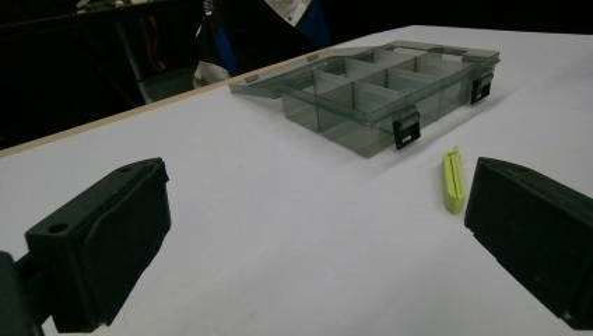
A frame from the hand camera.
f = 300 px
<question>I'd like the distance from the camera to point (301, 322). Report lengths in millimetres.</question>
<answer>143mm</answer>
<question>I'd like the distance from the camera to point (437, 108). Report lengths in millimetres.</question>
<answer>282mm</answer>
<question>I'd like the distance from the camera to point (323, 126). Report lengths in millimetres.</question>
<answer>284mm</answer>
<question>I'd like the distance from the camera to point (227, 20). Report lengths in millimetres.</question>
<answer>999mm</answer>
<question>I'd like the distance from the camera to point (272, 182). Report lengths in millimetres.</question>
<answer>240mm</answer>
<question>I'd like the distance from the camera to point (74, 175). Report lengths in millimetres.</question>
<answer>283mm</answer>
